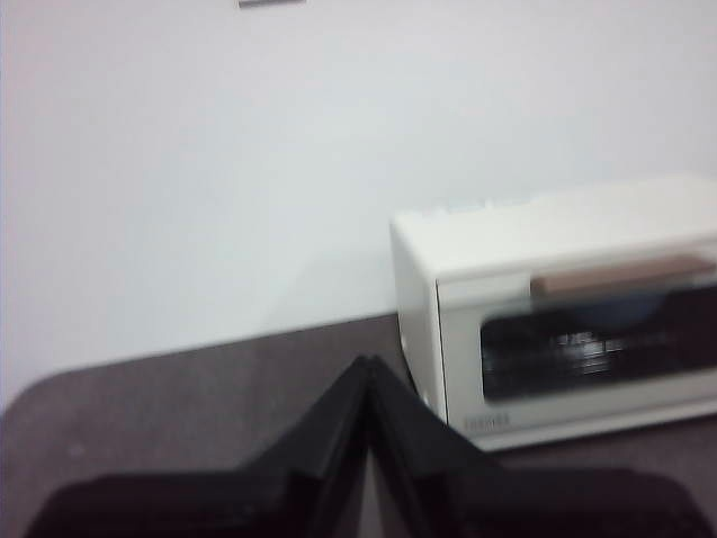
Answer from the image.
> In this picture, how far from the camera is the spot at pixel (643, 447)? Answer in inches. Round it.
18 inches, roughly.
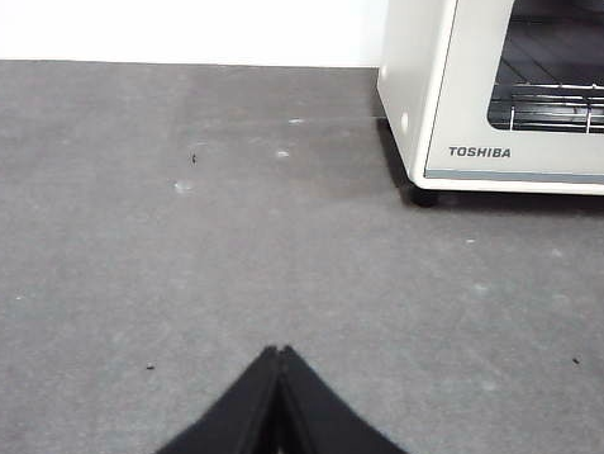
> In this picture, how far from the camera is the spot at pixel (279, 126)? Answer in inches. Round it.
22 inches, roughly.
